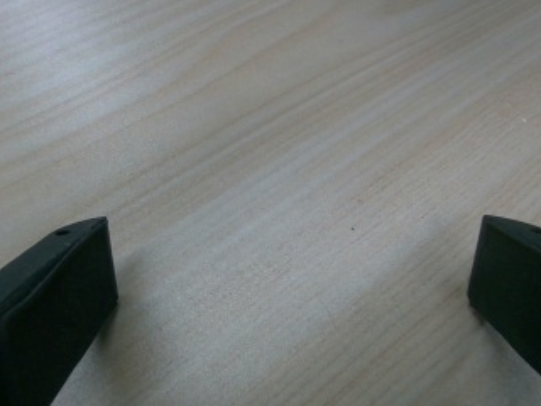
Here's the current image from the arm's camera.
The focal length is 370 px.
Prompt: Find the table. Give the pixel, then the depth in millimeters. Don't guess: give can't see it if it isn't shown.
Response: (293, 127), 150 mm

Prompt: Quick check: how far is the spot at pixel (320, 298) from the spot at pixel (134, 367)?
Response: ~61 mm

